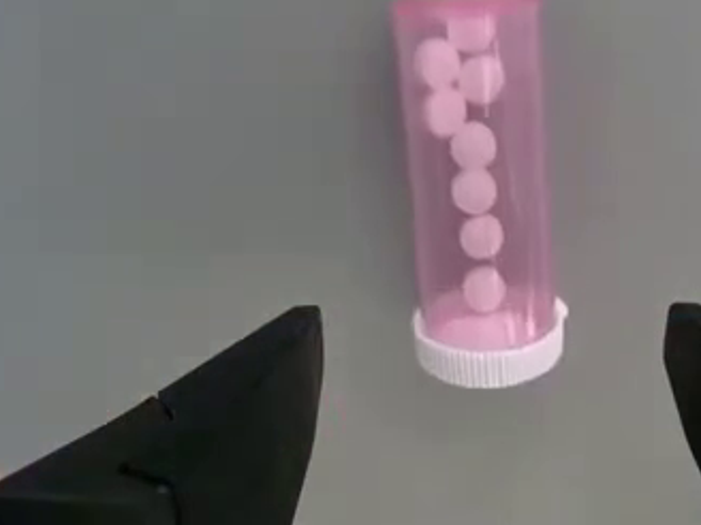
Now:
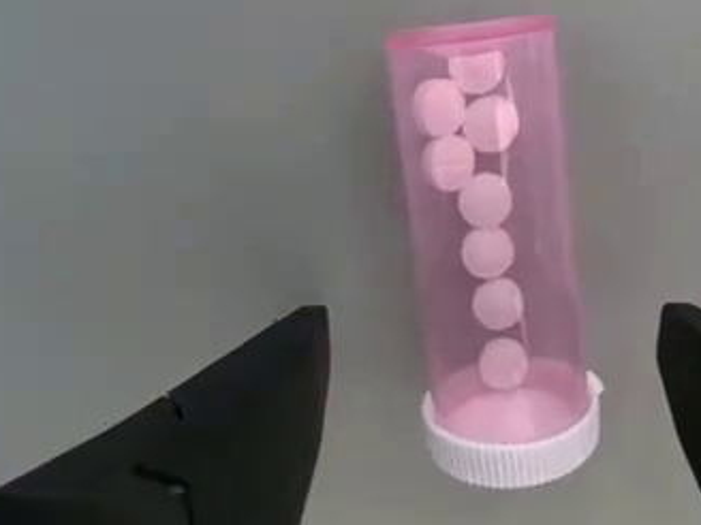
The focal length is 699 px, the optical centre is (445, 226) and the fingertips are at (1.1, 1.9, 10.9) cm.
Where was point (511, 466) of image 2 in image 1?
[487, 370]
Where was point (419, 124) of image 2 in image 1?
[419, 77]
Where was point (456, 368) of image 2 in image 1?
[443, 289]
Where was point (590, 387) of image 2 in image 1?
[557, 310]
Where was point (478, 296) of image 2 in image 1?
[465, 229]
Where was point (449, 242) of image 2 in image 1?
[442, 181]
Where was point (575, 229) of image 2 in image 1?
[554, 177]
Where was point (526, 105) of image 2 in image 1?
[512, 66]
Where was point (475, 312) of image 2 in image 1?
[462, 243]
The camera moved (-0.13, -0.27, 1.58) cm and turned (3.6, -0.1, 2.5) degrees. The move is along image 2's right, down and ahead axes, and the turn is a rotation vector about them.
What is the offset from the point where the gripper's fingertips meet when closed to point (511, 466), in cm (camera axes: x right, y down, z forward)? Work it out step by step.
In image 1: (487, 370)
Lens distortion: small
Without the rotation = (487, 370) rotated by (-3.6, 0.1, -2.5) degrees = (496, 414)
Disparity in y = 414 - 466 = -52 px
Pixels from centre = 414 - 226 = 188 px
Depth = (focal length × move down - pixels from centre × move ahead) / disparity = (699 × (-0.27) - 188 × 1.58) / (-52) = (-188.73 - 297.04) / (-52) = -485.77 / (-52) = 9.3 cm
Right of the camera = (x - centre x) × depth / focal length = (511 - 445) × 9.3 / 699 = 0.9 cm
Down from the camera = (y - centre y) × depth / focal length = (466 - 226) × 9.3 / 699 = 3.2 cm
Offset = (right, down, depth) - fingertips = (0.9, 3.2, 9.3) - (1.1, 1.9, 10.9) = (-0.2, 1.3, -1.6) cm
Would the fingertips close on that exact spot? yes
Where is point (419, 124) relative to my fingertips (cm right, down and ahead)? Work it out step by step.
In image 1: (419, 77)
Lens distortion: small
Without the rotation = (419, 77) rotated by (-3.6, 0.1, -2.5) degrees = (415, 124)
Disparity in x = 415 - 419 = -4 px, too small to triangulate
Estimated depth ≈ 9.8 cm
Right of the camera = (x - centre x) × depth / focal length = (419 - 445) × 9.8 / 699 = -0.4 cm
Down from the camera = (y - centre y) × depth / focal length = (124 - 226) × 9.8 / 699 = -1.4 cm
Offset = (right, down, depth) - fingertips = (-0.4, -1.4, 9.8) - (1.1, 1.9, 10.9) = (-1.5, -3.3, -1.1) cm
Would the fingertips close on that exact spot? no
